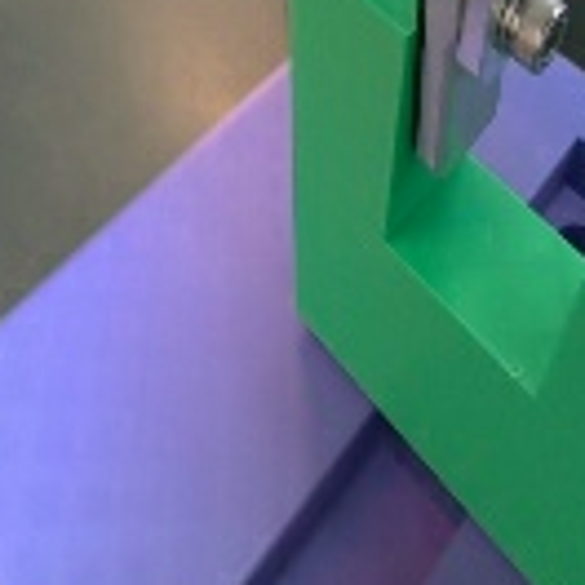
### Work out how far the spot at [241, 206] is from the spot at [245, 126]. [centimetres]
2.8 centimetres

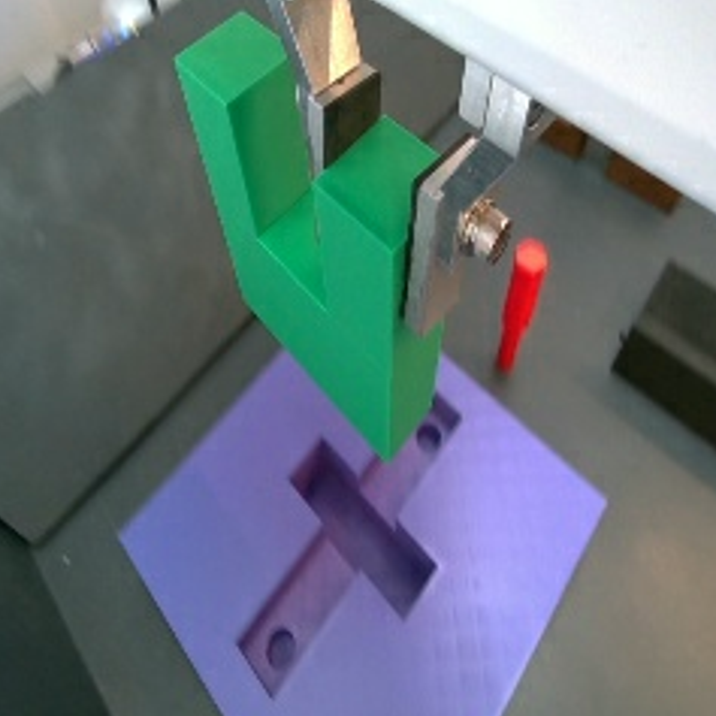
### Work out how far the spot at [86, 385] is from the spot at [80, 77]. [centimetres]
18.3 centimetres

